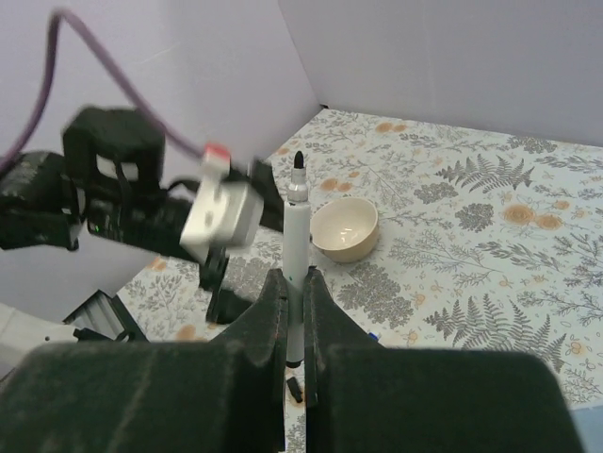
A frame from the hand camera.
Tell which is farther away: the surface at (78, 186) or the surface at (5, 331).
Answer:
surface at (5, 331)
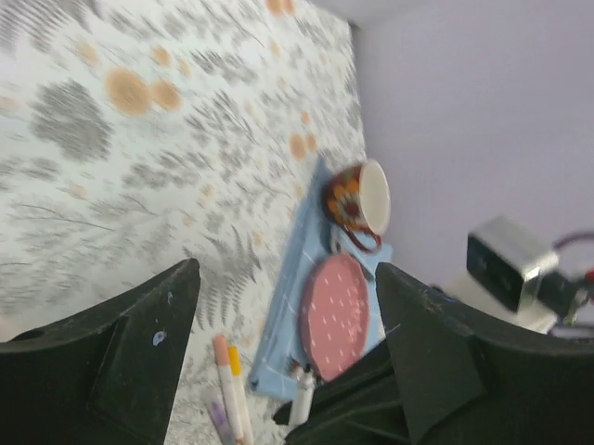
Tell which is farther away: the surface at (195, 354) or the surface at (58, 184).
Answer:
surface at (195, 354)
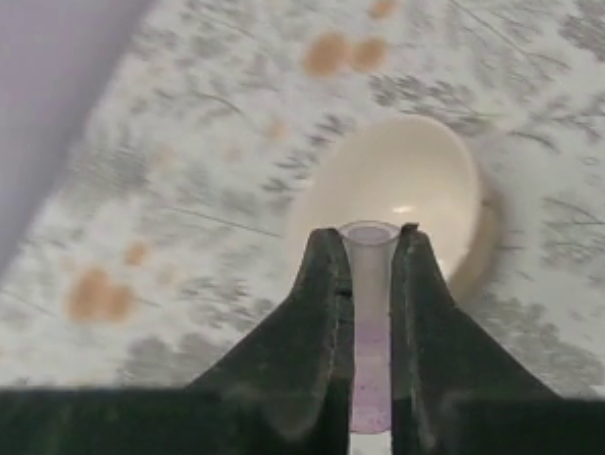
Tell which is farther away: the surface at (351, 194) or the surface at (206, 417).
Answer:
surface at (351, 194)
